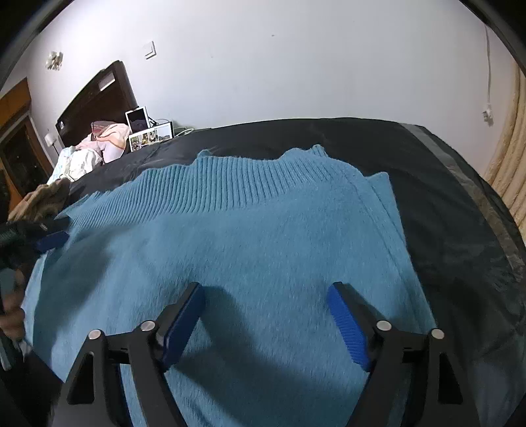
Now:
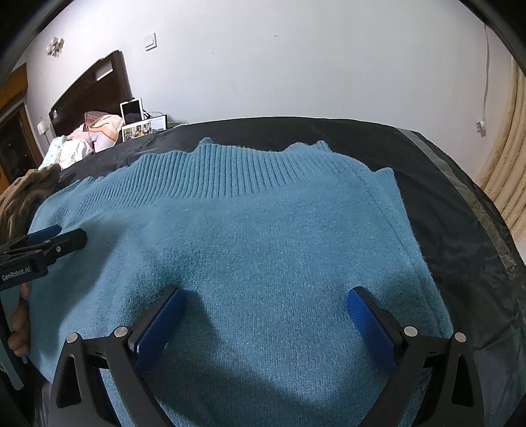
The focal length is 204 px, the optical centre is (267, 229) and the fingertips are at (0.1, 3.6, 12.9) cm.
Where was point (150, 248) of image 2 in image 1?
[150, 264]
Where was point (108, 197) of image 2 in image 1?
[115, 213]
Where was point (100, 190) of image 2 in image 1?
[107, 205]
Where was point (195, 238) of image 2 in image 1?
[188, 253]
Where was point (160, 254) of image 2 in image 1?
[158, 270]
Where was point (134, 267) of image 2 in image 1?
[136, 283]
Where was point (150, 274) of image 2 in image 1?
[151, 288]
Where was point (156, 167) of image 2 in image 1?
[157, 182]
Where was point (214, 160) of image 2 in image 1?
[210, 173]
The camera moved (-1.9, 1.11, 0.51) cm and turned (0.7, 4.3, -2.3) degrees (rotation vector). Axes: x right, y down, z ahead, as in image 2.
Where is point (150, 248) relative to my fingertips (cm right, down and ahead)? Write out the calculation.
Match in image 1: (150, 264)
Lens distortion: too large to triangulate
Estimated depth ≈ 12.9 cm
Right of the camera ≈ -8.4 cm
Down from the camera ≈ 1.4 cm
Offset = (right, down, depth) - fingertips = (-8.4, 1.4, 12.9) - (0.1, 3.6, 12.9) = (-8.5, -2.2, 0.0) cm
Would the fingertips close on that exact spot? no
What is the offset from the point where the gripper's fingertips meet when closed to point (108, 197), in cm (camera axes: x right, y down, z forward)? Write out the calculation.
Match in image 1: (115, 213)
Lens distortion: noticeable, but triangulation still works here
Corrected for the turn = (115, 213) rotated by (-0.7, -4.3, 2.3) degrees = (91, 208)
Parallax in x = 91 - 108 = -17 px
Pixels from centre = 91 - 267 = -176 px
Depth = (focal length · move right - pixels from centre · move ahead) / parallax = (204 · (-1.9) - (-176) · 0.51) / (-17) = (-387.6 - (-89.76)) / (-17) = -297.84 / (-17) = 17.5 cm
Right of the camera ≈ -17.8 cm
Down from the camera ≈ -3.5 cm
Offset = (right, down, depth) - fingertips = (-17.8, -3.5, 17.5) - (0.1, 3.6, 12.9) = (-17.9, -7.1, 4.6) cm
Would the fingertips close on that exact spot? no
